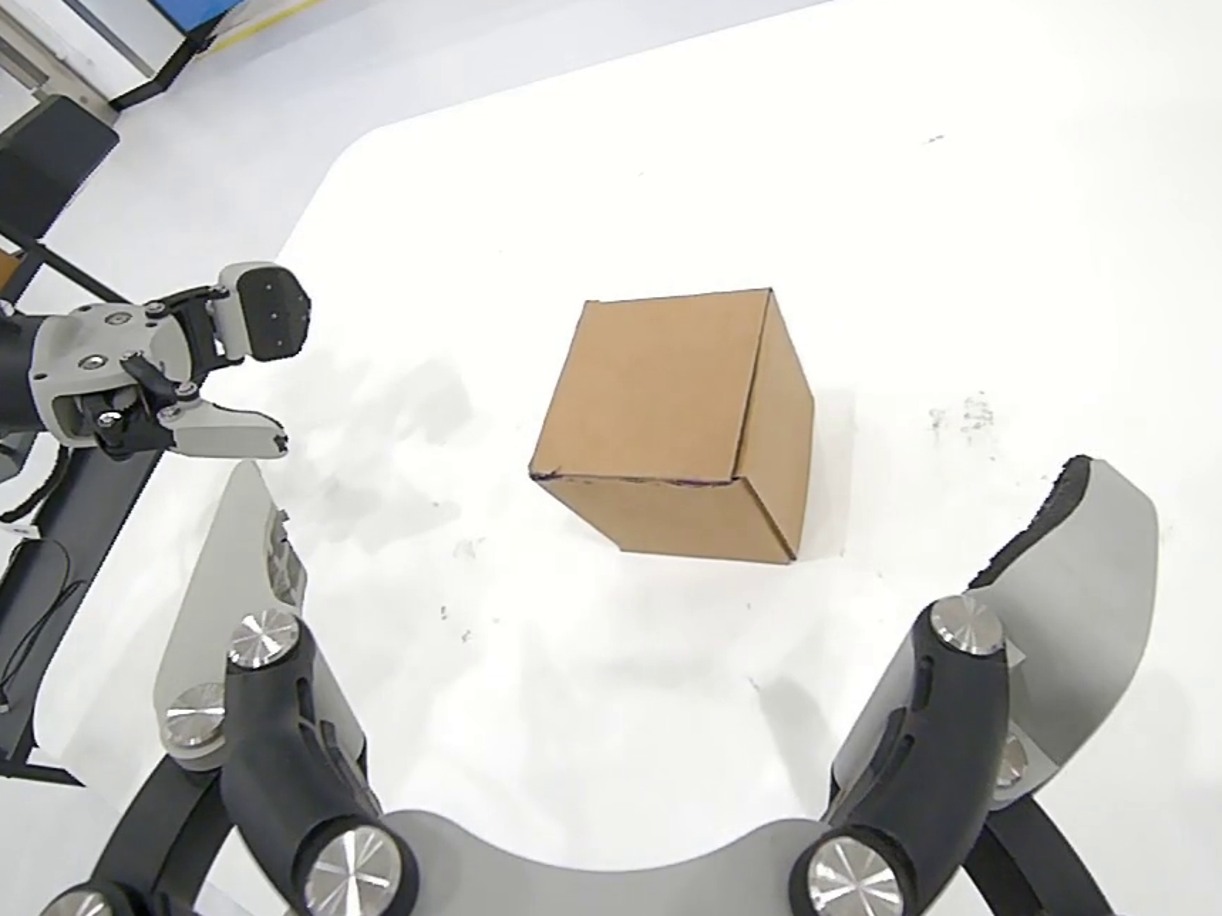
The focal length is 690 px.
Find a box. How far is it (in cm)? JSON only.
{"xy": [677, 430], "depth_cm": 23.2}
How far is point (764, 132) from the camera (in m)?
0.410
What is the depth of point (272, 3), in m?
3.384
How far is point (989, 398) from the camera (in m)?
0.271
